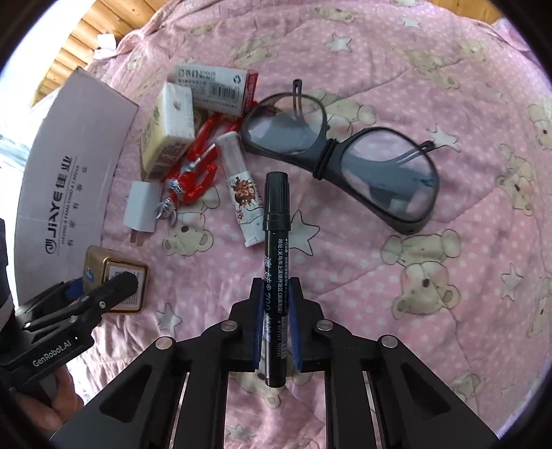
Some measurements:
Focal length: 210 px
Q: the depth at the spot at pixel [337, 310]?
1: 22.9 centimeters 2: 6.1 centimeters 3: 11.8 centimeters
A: 3
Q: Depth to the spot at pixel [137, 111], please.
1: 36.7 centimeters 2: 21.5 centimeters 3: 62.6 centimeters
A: 2
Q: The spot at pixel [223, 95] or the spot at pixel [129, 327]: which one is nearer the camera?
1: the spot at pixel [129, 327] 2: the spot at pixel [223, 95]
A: 2
